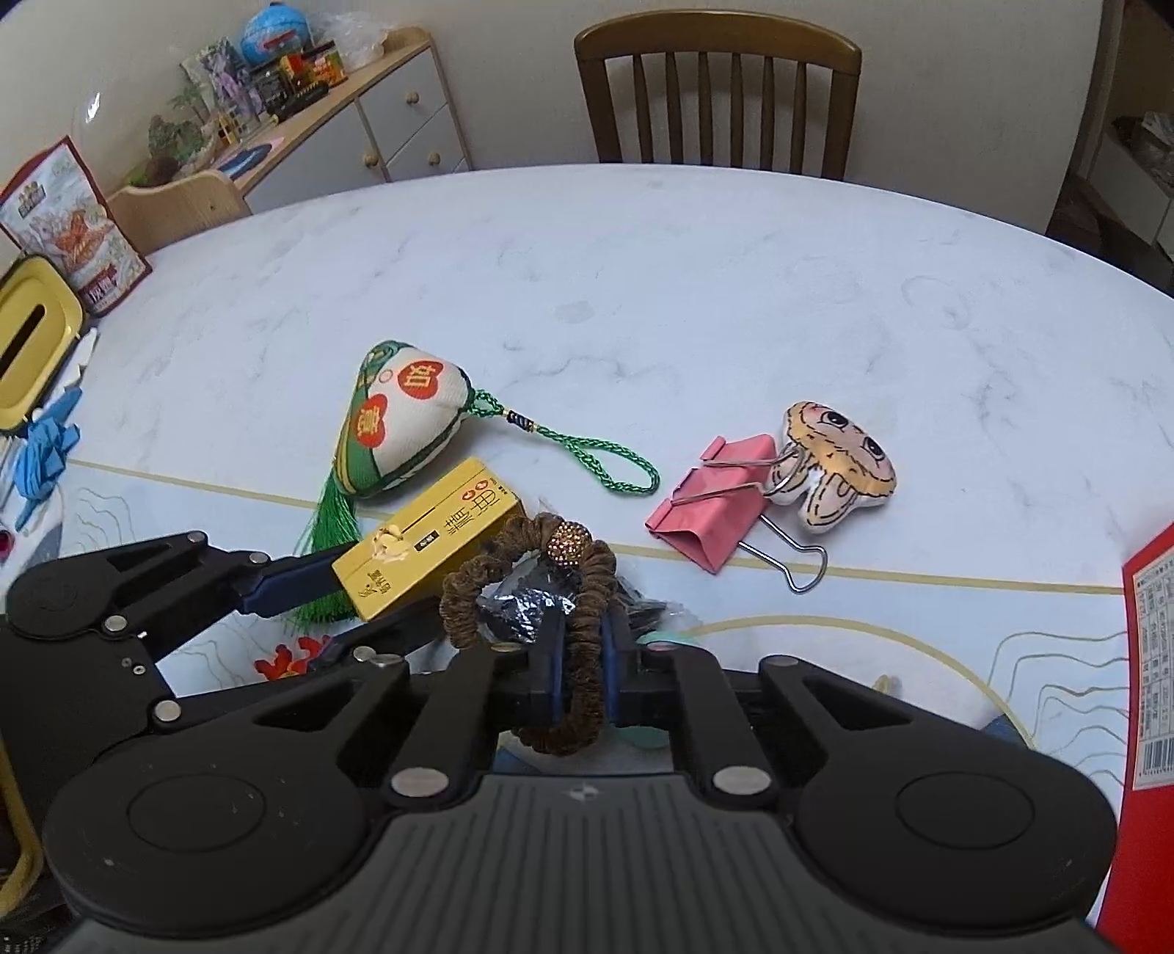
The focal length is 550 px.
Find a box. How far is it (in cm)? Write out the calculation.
Location: (442, 528)
Opposite edges: (353, 604), (502, 484)
Apparent size = √((502 - 353)² + (604 - 484)²) = 191 px
Real size ≈ 7.0 cm
Distance from the camera = focal length × real size / apparent size = 550 × 7.0 / 191 = 20.2 cm
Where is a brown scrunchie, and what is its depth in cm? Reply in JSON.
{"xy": [523, 534], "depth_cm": 16.9}
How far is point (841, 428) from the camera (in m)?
0.19
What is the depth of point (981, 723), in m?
0.15
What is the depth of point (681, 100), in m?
0.75
